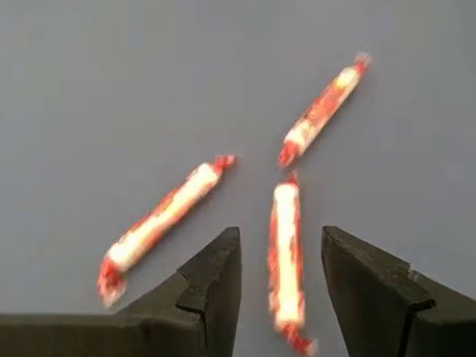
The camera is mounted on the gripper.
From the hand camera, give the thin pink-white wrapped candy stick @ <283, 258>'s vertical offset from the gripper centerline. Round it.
down 0.02m
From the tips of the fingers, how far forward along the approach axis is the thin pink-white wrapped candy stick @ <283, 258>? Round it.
approximately 0.03m
